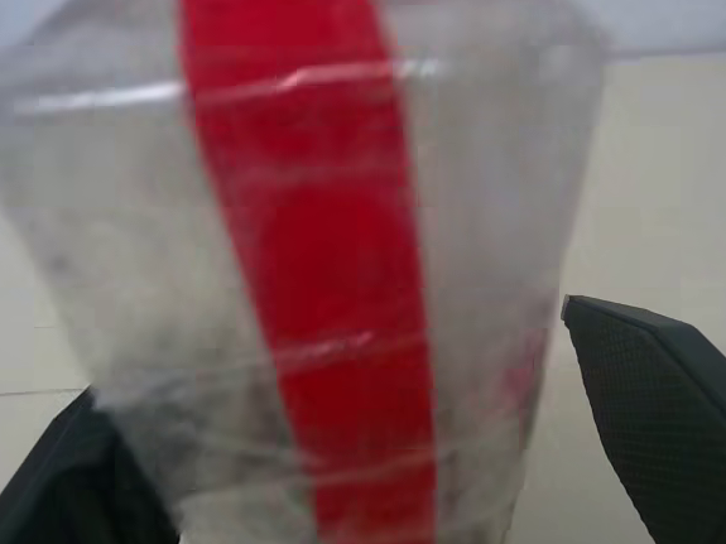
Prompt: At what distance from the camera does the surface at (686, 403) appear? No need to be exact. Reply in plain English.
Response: The surface at (686, 403) lies at roughly 65 millimetres from the camera.

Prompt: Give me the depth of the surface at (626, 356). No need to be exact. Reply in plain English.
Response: The camera sees the surface at (626, 356) at a depth of 75 millimetres.

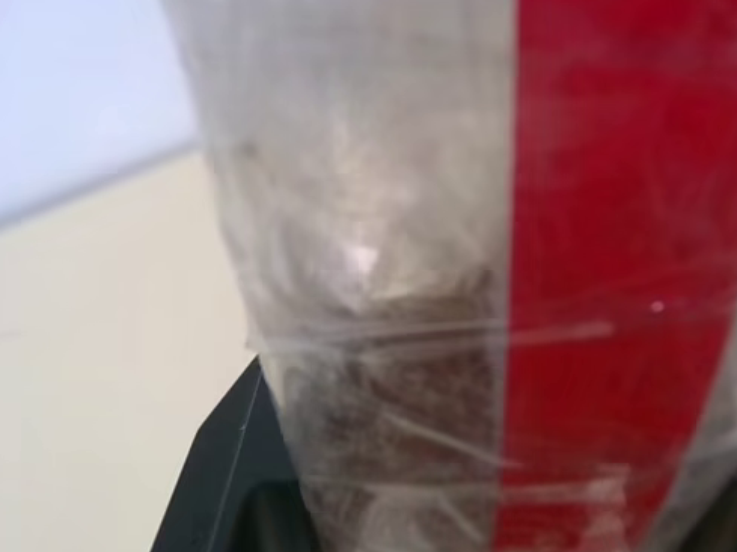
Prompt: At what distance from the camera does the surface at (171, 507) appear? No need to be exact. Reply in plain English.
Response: The surface at (171, 507) lies at roughly 70 millimetres from the camera.

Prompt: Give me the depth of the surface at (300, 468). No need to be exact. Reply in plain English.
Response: The camera sees the surface at (300, 468) at a depth of 64 millimetres.

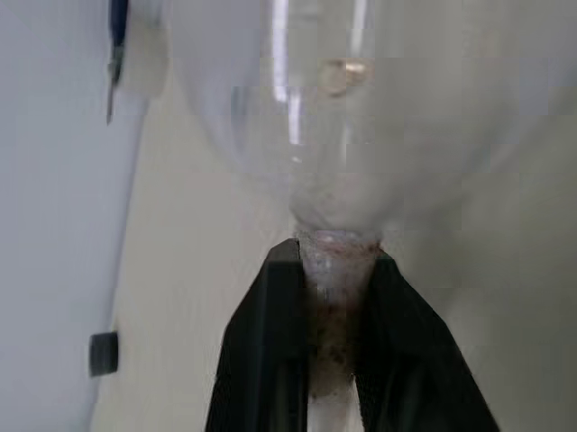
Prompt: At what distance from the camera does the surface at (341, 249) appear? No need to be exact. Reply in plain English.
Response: The surface at (341, 249) lies at roughly 65 millimetres from the camera.

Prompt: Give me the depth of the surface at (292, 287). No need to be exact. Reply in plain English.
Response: The camera sees the surface at (292, 287) at a depth of 66 millimetres.

